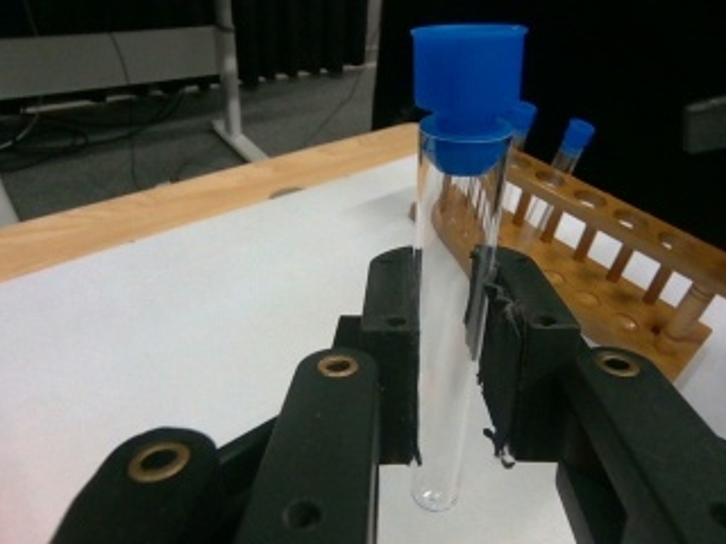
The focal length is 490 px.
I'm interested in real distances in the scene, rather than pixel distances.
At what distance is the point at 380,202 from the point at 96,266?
0.23m

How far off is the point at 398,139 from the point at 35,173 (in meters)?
1.44

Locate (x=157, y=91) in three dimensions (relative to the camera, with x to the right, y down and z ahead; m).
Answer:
(-0.830, -0.734, 2.068)

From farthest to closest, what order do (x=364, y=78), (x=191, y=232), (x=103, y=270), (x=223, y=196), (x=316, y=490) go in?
1. (x=364, y=78)
2. (x=223, y=196)
3. (x=191, y=232)
4. (x=103, y=270)
5. (x=316, y=490)

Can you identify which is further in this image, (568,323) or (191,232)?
(191,232)

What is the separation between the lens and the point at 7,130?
5.687 ft

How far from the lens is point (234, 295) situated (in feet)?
1.12

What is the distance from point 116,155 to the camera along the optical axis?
1.72m

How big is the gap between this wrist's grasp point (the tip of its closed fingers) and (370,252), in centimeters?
27.9

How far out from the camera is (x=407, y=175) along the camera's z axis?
0.49 metres

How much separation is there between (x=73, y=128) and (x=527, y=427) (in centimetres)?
210.3

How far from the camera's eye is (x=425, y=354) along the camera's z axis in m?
0.09

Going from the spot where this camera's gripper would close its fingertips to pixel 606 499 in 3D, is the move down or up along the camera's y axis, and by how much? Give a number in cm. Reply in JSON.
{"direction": "down", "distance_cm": 2.4}

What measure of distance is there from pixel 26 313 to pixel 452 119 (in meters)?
0.33

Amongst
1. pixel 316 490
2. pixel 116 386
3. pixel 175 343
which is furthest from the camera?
pixel 175 343

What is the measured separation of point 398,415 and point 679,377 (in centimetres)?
31.1

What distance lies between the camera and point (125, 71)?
61.98 inches

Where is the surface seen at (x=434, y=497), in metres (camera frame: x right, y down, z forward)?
(0.018, 0.056, 0.121)

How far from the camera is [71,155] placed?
1689 mm

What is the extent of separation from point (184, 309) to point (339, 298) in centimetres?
10.0

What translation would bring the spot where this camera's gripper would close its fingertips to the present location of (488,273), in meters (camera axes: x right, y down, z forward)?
(0.003, -0.007, -0.029)

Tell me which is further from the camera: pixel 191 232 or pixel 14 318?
pixel 191 232

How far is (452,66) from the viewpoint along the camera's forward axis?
63mm

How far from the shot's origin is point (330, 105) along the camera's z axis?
2.23 m

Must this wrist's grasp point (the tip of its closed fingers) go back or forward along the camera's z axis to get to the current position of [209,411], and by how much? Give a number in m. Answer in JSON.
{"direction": "forward", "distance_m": 0.159}

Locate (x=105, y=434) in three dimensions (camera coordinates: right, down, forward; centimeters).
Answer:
(-12.9, 8.2, 25.7)

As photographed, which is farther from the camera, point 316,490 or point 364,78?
point 364,78
